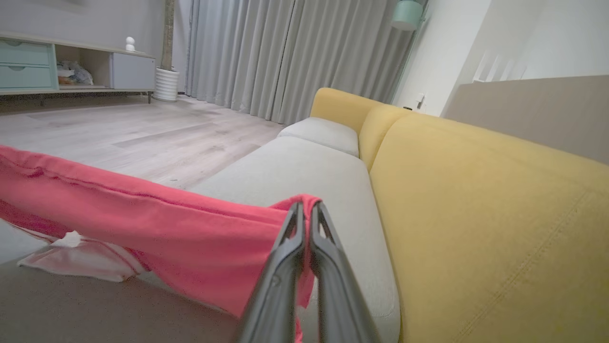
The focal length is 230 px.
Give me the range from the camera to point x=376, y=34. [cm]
299 centimeters
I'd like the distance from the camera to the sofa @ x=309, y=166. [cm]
92 centimeters
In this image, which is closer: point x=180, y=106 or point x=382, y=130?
point x=382, y=130
